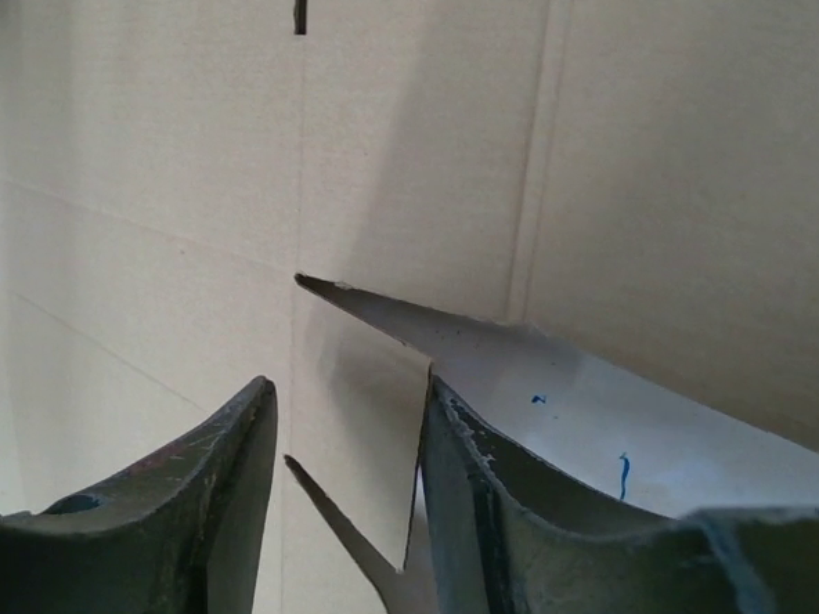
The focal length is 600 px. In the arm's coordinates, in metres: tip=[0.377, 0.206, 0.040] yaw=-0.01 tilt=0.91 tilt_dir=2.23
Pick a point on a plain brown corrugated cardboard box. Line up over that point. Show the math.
Plain brown corrugated cardboard box: pixel (601, 156)
Going straight down, the gripper lands at: (371, 377)
Gap right in the picture ≈ 0.055 m
Gap up in the picture ≈ 0.055 m
Picture right, in the arm's axes = (cos(yaw), sin(yaw)) = (cos(-0.01), sin(-0.01)) = (1.000, -0.010)
Picture up, in the arm's axes = (-sin(yaw), cos(yaw)) = (0.010, 1.000)
Move = gap right · picture right + gap up · picture up = 0.055 · (1.000, -0.010) + 0.055 · (0.010, 1.000) = (0.056, 0.054) m
Target = tip + move = (0.377, 0.206) + (0.056, 0.054) = (0.433, 0.260) m
Distance to move = √(0.056² + 0.054²) = 0.078 m
Lined up before moving (within 0.02 m)? 0.078 ≥ 0.02, so no
